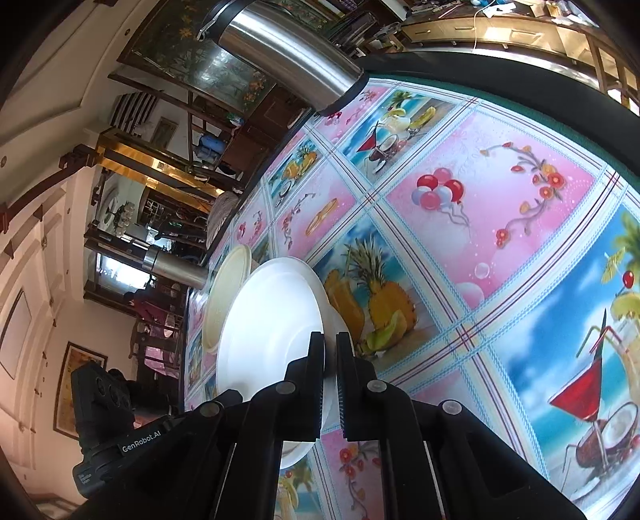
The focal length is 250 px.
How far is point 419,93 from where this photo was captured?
0.218 m

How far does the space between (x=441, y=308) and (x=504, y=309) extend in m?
0.040

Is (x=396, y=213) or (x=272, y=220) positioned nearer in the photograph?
(x=396, y=213)

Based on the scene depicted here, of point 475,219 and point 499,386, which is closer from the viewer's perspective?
point 499,386

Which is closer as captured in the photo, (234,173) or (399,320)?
(399,320)

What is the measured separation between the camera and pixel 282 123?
258.6cm

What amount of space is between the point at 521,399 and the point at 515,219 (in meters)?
0.101

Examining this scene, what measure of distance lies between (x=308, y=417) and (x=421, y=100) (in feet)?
0.989

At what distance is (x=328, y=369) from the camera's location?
4.32 inches

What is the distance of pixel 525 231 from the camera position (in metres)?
0.107

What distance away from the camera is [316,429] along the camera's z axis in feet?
0.222

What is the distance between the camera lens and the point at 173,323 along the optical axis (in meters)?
2.616

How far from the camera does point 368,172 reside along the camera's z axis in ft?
0.774

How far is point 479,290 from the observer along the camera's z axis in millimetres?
122

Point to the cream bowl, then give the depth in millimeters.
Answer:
(225, 292), 334 millimeters

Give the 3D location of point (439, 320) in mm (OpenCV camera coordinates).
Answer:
(68, 27, 136)

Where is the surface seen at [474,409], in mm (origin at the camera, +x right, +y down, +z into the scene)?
(78, 71, 99)

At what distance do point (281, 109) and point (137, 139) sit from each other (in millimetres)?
2060
